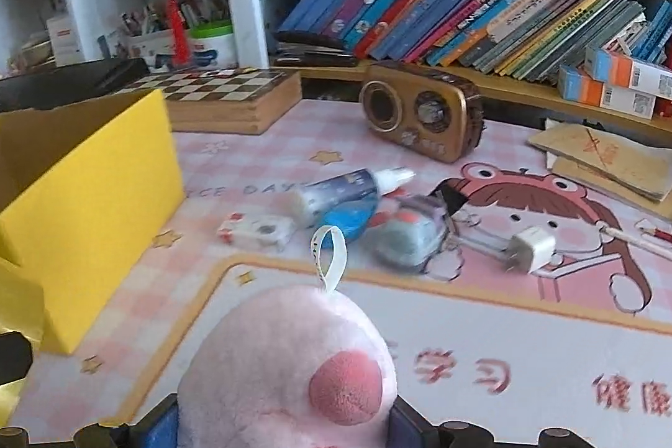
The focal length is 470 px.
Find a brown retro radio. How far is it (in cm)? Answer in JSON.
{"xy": [419, 114], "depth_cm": 43.7}
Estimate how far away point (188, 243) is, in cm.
39.0
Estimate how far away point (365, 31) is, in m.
0.610
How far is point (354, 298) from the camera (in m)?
0.321
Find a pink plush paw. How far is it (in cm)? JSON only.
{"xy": [286, 396], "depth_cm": 11.0}
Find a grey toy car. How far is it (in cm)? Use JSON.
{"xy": [414, 238], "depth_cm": 31.4}
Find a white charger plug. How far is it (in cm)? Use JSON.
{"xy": [533, 250], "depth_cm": 30.5}
